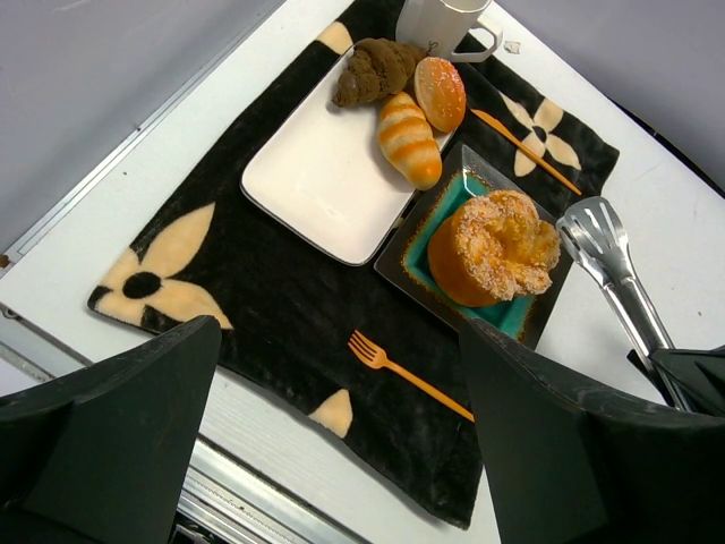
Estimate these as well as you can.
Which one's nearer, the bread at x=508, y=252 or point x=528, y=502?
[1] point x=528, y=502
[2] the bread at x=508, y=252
[1] point x=528, y=502
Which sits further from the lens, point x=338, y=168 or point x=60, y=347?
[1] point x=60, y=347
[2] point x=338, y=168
[2] point x=338, y=168
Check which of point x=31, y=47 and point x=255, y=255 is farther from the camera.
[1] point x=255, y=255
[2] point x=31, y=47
[1] point x=255, y=255
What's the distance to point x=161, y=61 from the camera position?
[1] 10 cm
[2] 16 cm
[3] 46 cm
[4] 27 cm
[3] 46 cm
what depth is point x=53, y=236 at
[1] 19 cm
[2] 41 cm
[2] 41 cm
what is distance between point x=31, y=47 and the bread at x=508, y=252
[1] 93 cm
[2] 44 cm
[2] 44 cm
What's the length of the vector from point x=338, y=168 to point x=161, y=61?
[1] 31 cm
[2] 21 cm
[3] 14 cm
[2] 21 cm
